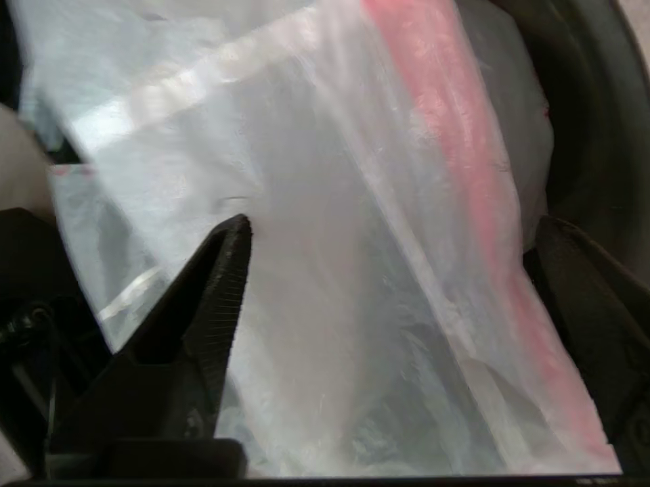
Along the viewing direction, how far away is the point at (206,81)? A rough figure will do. approximately 13 centimeters
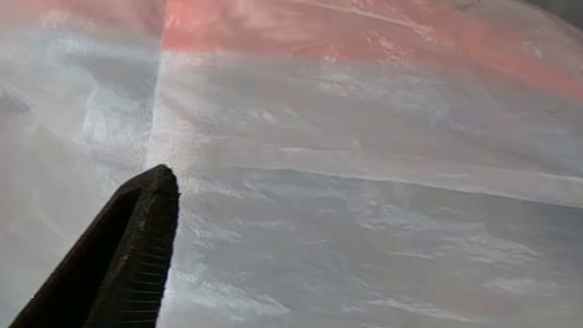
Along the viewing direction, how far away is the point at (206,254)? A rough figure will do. approximately 15 centimeters
